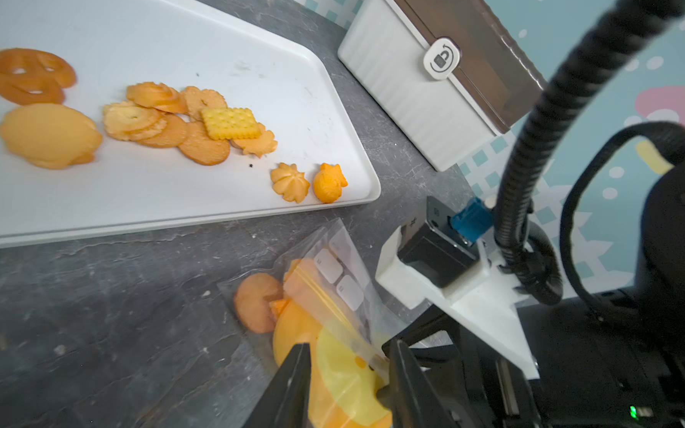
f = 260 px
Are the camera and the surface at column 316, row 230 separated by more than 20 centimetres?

yep

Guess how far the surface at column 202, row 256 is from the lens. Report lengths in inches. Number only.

7.6

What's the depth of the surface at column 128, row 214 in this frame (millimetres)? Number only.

177

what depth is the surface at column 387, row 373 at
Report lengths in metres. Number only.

0.176

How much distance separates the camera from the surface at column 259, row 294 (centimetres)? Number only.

19.1

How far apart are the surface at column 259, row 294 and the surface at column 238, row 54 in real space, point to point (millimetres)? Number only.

284

